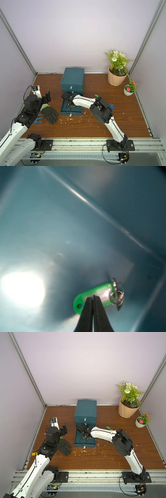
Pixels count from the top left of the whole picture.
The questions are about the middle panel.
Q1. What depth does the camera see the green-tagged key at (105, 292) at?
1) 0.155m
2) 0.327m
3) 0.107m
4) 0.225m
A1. 3

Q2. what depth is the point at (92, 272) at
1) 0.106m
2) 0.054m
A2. 1

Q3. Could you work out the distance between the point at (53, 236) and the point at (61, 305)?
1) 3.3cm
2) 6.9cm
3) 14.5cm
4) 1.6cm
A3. 2

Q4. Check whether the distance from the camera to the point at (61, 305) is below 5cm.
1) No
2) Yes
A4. 1

